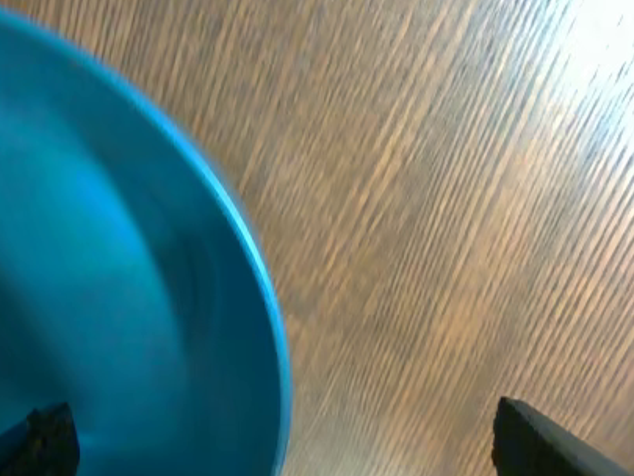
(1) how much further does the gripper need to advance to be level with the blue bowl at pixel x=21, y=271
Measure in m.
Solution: 0.085 m
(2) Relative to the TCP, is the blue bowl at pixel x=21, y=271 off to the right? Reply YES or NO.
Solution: NO
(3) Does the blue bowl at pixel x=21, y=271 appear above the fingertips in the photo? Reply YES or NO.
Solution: YES
